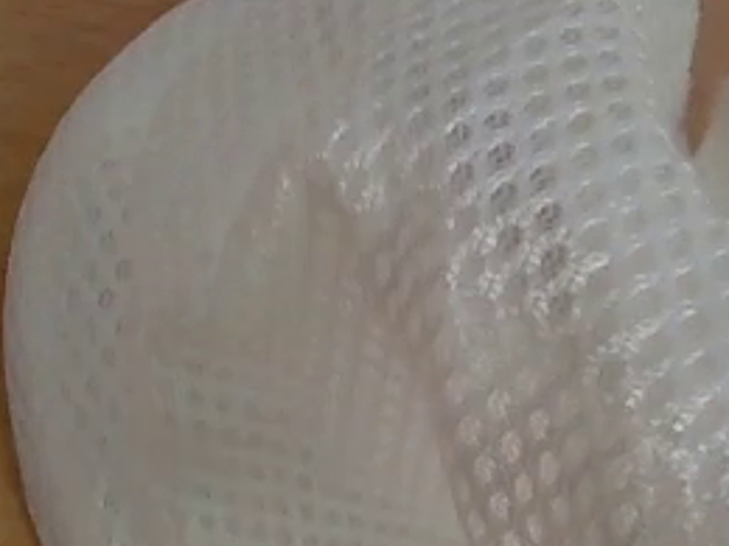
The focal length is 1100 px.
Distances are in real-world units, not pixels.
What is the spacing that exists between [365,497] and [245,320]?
2.7cm

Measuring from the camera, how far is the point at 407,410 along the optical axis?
0.129m

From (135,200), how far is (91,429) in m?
0.034

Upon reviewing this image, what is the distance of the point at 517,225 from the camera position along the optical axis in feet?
0.387

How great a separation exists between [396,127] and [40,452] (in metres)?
0.078

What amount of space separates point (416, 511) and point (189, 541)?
37 mm

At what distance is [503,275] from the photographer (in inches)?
4.62

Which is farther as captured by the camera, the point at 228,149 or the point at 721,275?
the point at 228,149

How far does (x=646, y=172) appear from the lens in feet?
0.389

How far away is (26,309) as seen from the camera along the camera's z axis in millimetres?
165

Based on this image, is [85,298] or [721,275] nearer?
[721,275]

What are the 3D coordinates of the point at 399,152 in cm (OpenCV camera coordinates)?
(0.4, -1.3, 12.6)

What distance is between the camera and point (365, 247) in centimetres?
12.7

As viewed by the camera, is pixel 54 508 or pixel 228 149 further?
pixel 54 508

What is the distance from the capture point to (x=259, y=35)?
150mm

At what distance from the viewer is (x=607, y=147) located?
0.394ft

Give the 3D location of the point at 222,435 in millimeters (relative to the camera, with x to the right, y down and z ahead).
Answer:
(-19, 22, 146)

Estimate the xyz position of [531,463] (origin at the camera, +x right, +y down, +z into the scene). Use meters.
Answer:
(0.017, 0.020, 0.113)

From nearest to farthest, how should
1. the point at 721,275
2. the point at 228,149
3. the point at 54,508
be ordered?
the point at 721,275
the point at 228,149
the point at 54,508

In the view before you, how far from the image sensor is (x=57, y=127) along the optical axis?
19.3cm

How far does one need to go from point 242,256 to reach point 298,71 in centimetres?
2.4

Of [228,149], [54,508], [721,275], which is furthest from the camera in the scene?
[54,508]
